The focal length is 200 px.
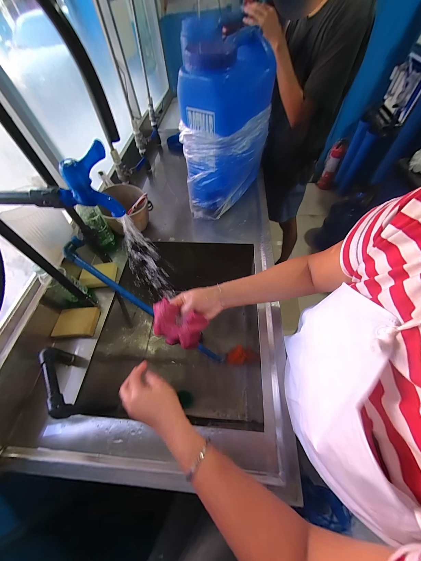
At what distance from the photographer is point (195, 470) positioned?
277 millimetres

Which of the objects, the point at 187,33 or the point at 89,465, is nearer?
the point at 89,465

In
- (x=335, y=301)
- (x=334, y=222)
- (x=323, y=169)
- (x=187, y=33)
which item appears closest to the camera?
(x=335, y=301)

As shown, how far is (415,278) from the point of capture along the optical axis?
18.9 cm

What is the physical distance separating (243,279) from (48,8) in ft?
1.478

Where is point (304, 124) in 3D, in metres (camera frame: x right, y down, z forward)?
(0.376, -0.623, 0.807)

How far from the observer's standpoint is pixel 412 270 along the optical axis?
0.648 feet

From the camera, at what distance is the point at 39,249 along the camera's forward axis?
54.8 cm

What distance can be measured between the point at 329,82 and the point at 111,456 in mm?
1216

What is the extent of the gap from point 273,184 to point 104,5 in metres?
1.013

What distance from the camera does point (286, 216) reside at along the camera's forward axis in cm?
116.4

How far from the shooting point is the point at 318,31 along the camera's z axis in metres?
0.668

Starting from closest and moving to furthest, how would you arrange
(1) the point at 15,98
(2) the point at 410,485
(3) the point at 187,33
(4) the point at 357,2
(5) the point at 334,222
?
(2) the point at 410,485, (1) the point at 15,98, (4) the point at 357,2, (3) the point at 187,33, (5) the point at 334,222

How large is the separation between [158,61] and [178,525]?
2.207 metres

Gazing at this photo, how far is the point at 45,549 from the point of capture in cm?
44.5

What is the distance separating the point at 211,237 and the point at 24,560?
862 millimetres

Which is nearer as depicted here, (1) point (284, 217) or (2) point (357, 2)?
(2) point (357, 2)

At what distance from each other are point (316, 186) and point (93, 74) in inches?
93.84

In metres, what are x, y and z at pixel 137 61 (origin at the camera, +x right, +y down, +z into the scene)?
(-0.354, -1.063, 0.979)

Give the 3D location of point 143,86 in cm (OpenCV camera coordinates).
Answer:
(-35.0, -101.1, 105.1)

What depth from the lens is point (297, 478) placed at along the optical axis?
380mm

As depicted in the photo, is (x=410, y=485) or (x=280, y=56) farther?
(x=280, y=56)

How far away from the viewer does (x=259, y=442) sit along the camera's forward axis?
408 mm
